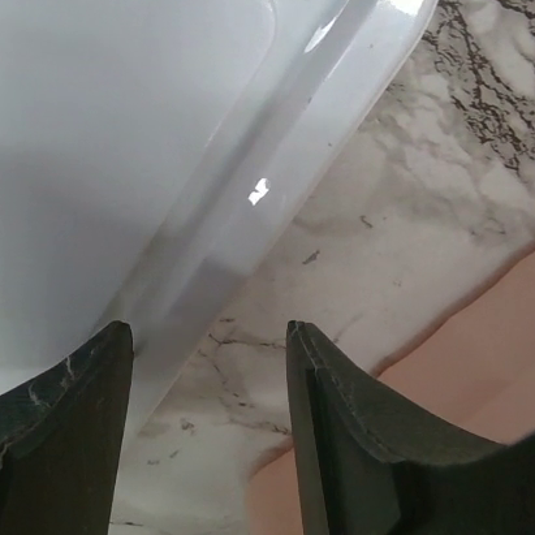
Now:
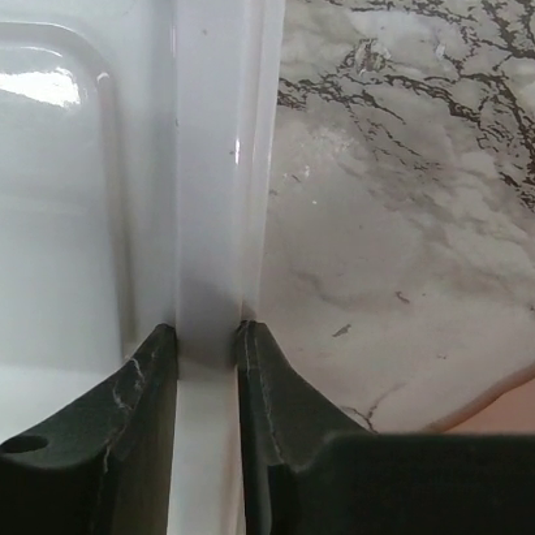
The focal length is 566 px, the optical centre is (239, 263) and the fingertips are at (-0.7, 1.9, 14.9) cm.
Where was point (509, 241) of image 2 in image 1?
[457, 164]
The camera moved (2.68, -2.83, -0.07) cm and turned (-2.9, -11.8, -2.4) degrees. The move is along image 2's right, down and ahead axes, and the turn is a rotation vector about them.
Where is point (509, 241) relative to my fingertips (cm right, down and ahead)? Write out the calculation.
In image 1: (457, 164)
Lens distortion: small
Corrected for the turn = (457, 164) rotated by (2.9, 11.8, 2.4) degrees = (613, 134)
Parallax in y = 134 - 241 = -107 px
Pixels from centre = 134 - 263 = -129 px
Depth = (focal length * move down - pixels from centre * move ahead) / parallax = (566 * (-2.83) - (-129) * (-0.07)) / (-107) = (-1601.78 - 9.03) / (-107) = -1610.81 / (-107) = 15.1 cm
Right of the camera = (x - centre x) * depth / focal length = (509 - 239) * 15.1 / 566 = 7.2 cm
Down from the camera = (y - centre y) * depth / focal length = (241 - 263) * 15.1 / 566 = -0.6 cm
From the fingertips = (right, down, depth) - fingertips = (7.2, -0.6, 15.1) - (-0.7, 1.9, 14.9) = (7.9, -2.5, 0.2) cm
Would the fingertips close on that exact spot? no
